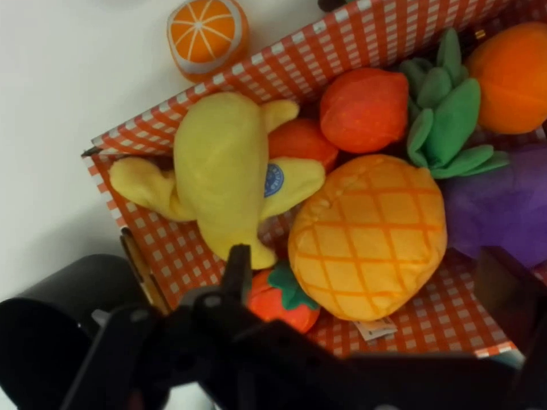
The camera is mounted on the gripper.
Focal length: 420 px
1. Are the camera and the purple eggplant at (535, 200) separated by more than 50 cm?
No.
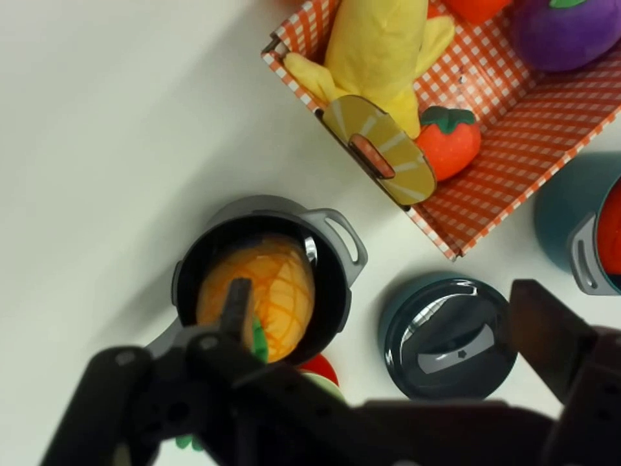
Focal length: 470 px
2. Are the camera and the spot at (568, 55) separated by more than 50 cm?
No.
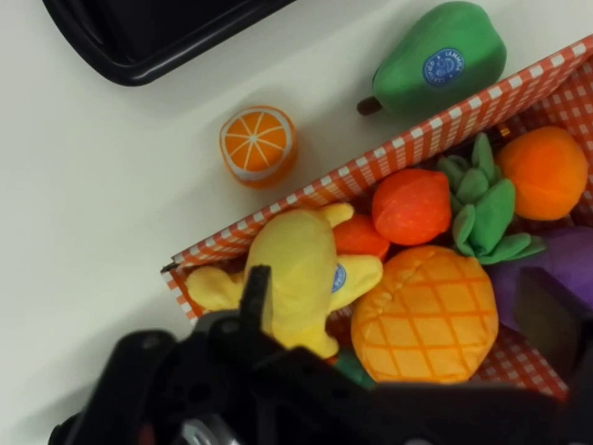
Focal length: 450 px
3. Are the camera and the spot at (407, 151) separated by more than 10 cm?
Yes.
